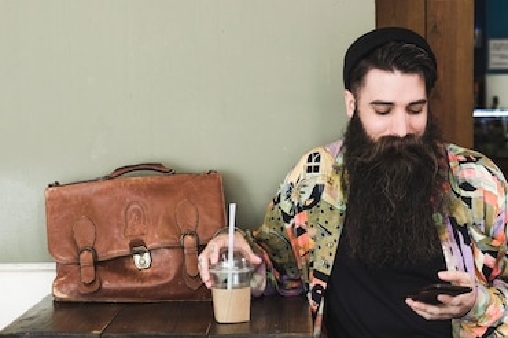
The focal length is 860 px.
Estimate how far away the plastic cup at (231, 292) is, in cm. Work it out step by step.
Endpoints: (227, 252), (227, 324)
Physical size: about 15.4 cm
Apparent size = 324 - 252 = 72 px
Distance from the camera = focal length * physical size / apparent size = 860 * 15.4 / 72 = 183.9 cm
